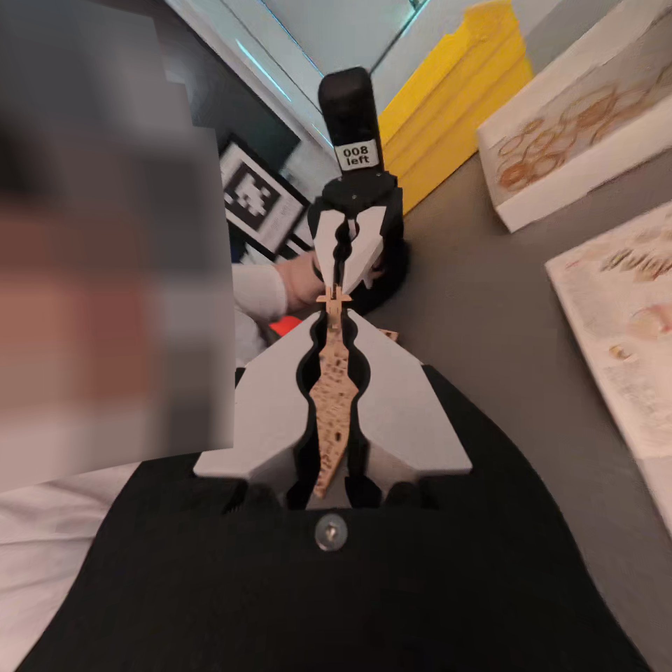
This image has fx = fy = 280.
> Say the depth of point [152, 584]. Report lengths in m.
0.044 metres.
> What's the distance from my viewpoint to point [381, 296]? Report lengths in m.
0.372 metres.
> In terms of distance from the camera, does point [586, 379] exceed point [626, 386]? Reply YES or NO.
YES.
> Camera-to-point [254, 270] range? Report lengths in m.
0.528 metres.
